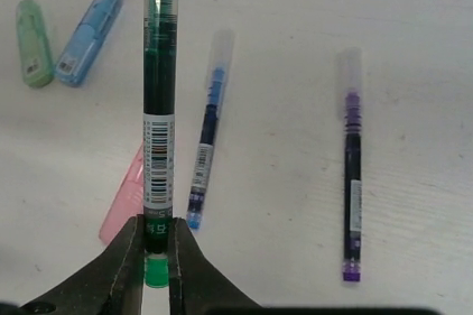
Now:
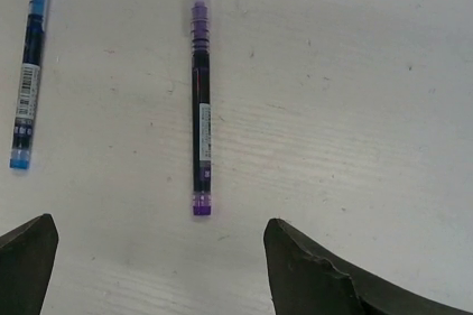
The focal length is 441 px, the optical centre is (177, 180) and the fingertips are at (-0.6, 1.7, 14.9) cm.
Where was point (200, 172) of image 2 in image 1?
[350, 241]
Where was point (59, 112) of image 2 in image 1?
[227, 183]
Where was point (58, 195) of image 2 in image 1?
[222, 252]
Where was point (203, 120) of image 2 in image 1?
[354, 195]
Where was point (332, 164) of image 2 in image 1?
out of view
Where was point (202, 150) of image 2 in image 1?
[352, 222]
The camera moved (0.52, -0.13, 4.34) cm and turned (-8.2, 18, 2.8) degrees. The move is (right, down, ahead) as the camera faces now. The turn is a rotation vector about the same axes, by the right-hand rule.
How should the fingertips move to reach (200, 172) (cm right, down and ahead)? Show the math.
Match in image 1: (350, 241)
Lens distortion: small
Without the rotation = (350, 241) rotated by (8.2, -18, -2.8) degrees = (203, 170)
Parallax in x = 203 - 200 = 3 px, too small to triangulate
Estimated depth ≈ 22.8 cm
Right of the camera = (x - centre x) × depth / focal length = (200 - 177) × 22.8 / 441 = 1.2 cm
Down from the camera = (y - centre y) × depth / focal length = (172 - 180) × 22.8 / 441 = -0.4 cm
Offset = (right, down, depth) - fingertips = (1.2, -0.4, 22.8) - (-0.6, 1.7, 14.9) = (1.8, -2.1, 7.9) cm
Between the fingers? no
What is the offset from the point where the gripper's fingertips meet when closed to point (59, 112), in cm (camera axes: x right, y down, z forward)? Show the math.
Match in image 1: (227, 183)
Lens distortion: small
Without the rotation = (227, 183) rotated by (8.2, -18, -2.8) degrees = (85, 120)
Parallax in x = 85 - 59 = 26 px
Pixels from centre = 85 - 177 = -92 px
Depth = (focal length × move right - pixels from centre × move ahead) / parallax = (441 × 0.52 - (-92) × 4.34) / 26 = (229.32 - (-399.28)) / 26 = 628.6 / 26 = 24.2 cm
Right of the camera = (x - centre x) × depth / focal length = (59 - 177) × 24.2 / 441 = -6.5 cm
Down from the camera = (y - centre y) × depth / focal length = (112 - 180) × 24.2 / 441 = -3.7 cm
Offset = (right, down, depth) - fingertips = (-6.5, -3.7, 24.2) - (-0.6, 1.7, 14.9) = (-5.9, -5.4, 9.3) cm
Between the fingers? no
